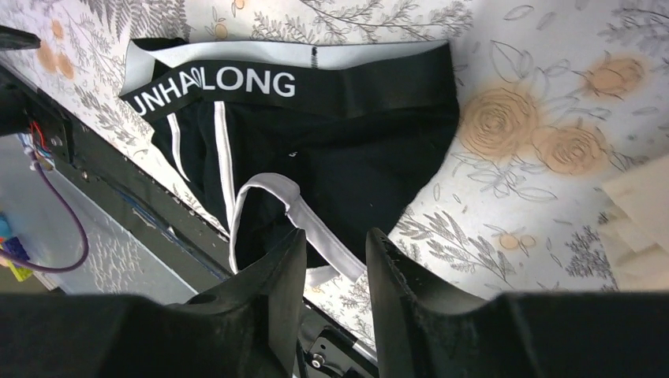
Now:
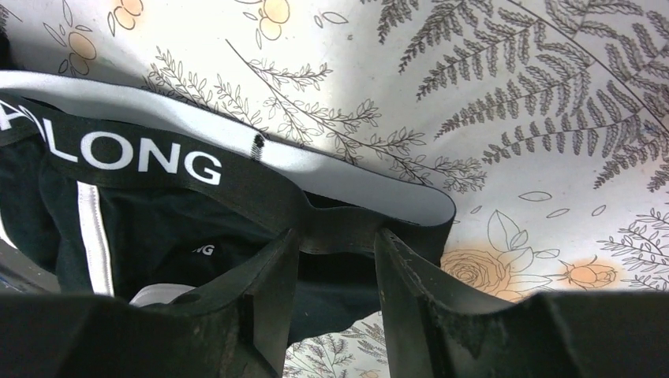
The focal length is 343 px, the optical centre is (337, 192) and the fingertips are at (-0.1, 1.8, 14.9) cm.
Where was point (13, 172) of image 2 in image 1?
[188, 126]
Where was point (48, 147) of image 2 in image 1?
[202, 87]
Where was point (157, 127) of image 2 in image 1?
[255, 61]
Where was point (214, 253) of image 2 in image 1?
[297, 155]
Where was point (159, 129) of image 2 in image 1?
[257, 62]
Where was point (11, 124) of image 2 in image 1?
[188, 90]
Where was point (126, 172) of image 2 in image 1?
[240, 91]
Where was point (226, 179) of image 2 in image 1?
[298, 89]
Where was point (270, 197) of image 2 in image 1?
[325, 90]
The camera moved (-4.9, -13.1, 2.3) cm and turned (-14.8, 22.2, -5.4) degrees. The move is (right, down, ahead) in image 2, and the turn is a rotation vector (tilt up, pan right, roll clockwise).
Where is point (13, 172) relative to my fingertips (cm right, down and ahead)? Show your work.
Match in image 1: (188, 126)
Lens distortion: small
Without the rotation = (188, 126) rotated by (14.8, -22.2, 5.4) degrees = (-33, -44)
Parallax in y = -44 - 172 = -216 px
Pixels from centre = -44 - 192 = -236 px
Depth = (focal length * move down - pixels from centre * move ahead) / parallax = (343 * (-13.1) - (-236) * 2.3) / (-216) = (-4493.3 - (-542.8)) / (-216) = -3950.5 / (-216) = 18.3 cm
Right of the camera ≈ -17.6 cm
Down from the camera ≈ -1.1 cm
Offset = (right, down, depth) - fingertips = (-17.6, -1.1, 18.3) - (-0.1, 1.8, 14.9) = (-17.5, -2.9, 3.4) cm
Would closing now pinch that exact spot? no
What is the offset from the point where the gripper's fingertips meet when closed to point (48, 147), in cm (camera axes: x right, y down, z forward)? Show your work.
Match in image 1: (202, 87)
Lens distortion: small
Without the rotation = (202, 87) rotated by (14.8, -22.2, 5.4) degrees = (-11, -103)
Parallax in y = -103 - 147 = -250 px
Pixels from centre = -103 - 192 = -295 px
Depth = (focal length * move down - pixels from centre * move ahead) / parallax = (343 * (-13.1) - (-295) * 2.3) / (-250) = (-4493.3 - (-678.5)) / (-250) = -3814.8 / (-250) = 15.3 cm
Right of the camera ≈ -13.1 cm
Down from the camera ≈ -2.0 cm
Offset = (right, down, depth) - fingertips = (-13.1, -2.0, 15.3) - (-0.1, 1.8, 14.9) = (-13.0, -3.8, 0.4) cm
Would closing now pinch that exact spot? no
